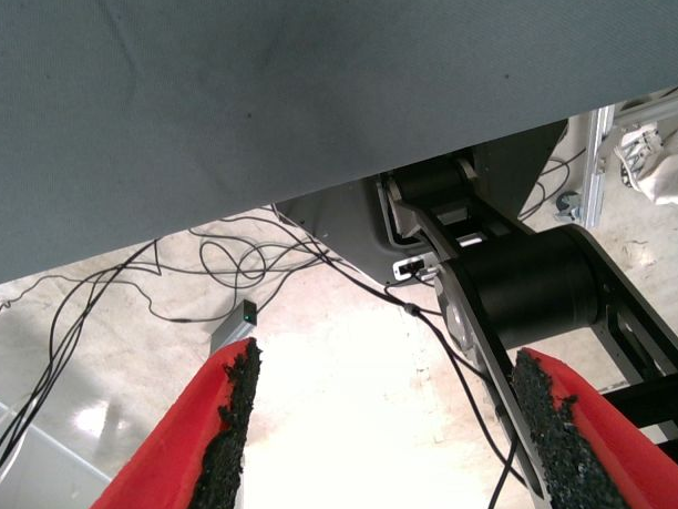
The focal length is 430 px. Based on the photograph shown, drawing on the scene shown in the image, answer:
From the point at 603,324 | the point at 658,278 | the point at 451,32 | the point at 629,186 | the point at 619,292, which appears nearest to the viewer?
the point at 451,32

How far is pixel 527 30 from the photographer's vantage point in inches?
6.37

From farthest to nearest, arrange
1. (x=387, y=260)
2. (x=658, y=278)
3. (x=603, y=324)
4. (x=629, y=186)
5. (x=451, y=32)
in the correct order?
(x=658, y=278), (x=629, y=186), (x=387, y=260), (x=603, y=324), (x=451, y=32)

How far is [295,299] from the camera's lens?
1.346m

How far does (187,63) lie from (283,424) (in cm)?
176.9

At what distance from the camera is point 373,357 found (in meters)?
1.569

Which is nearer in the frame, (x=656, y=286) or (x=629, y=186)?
(x=629, y=186)

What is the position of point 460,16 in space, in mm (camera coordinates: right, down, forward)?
(44, -86, 155)

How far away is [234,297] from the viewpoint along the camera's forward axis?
1.323 meters

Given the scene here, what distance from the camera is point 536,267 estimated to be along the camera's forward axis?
0.464 metres

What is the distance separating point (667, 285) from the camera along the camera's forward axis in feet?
5.195

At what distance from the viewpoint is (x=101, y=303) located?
1.257 meters

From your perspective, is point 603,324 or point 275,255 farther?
point 275,255

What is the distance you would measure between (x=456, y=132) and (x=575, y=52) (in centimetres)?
5.5

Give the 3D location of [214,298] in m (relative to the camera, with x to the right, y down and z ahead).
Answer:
(-0.378, 0.135, 1.312)

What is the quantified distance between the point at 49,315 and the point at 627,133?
1.616 m

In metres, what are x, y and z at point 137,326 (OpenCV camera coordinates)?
(-0.621, 0.223, 1.333)

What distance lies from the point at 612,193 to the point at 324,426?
136.4 cm

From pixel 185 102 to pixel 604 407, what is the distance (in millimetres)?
156

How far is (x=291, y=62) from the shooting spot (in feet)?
0.509

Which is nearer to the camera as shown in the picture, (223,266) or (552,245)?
(552,245)

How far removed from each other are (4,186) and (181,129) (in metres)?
0.072

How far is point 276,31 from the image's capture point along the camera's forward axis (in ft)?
0.486
